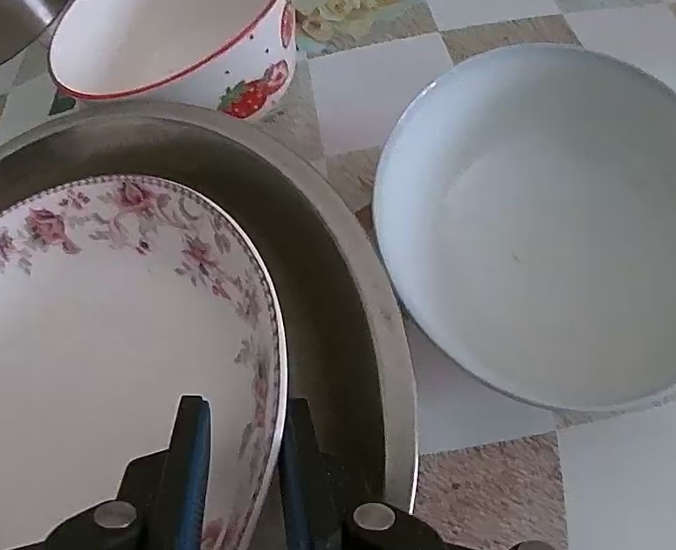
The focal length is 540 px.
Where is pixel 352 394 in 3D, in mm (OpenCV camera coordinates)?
(4, 29, 127)

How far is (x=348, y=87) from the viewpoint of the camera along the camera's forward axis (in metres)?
0.235

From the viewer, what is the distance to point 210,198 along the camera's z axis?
16.3cm

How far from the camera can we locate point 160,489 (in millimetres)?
84

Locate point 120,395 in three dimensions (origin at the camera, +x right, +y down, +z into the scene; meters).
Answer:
(-0.069, 0.040, 0.160)

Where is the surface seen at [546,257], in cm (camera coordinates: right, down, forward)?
(6.8, -0.5, 16.5)

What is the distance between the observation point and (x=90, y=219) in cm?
17.8

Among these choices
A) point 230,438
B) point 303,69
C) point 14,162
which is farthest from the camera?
point 303,69

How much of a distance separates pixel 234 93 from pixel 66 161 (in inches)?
2.77

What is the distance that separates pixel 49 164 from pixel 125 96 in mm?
42

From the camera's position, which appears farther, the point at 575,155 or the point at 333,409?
the point at 575,155

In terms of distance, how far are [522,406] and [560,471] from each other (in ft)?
0.085

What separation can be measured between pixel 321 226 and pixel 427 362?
68 millimetres

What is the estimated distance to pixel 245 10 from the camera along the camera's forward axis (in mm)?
232

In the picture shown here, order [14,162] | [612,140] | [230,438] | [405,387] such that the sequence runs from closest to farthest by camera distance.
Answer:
[405,387]
[230,438]
[612,140]
[14,162]

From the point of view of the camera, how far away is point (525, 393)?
0.391 feet

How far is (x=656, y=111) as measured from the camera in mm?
146

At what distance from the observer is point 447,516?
0.159 meters

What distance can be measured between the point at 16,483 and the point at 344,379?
0.392ft

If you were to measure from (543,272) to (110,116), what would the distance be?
6.23 inches

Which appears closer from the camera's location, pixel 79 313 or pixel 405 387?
pixel 405 387

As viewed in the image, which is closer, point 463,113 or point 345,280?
point 345,280

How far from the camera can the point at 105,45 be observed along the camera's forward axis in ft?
0.737
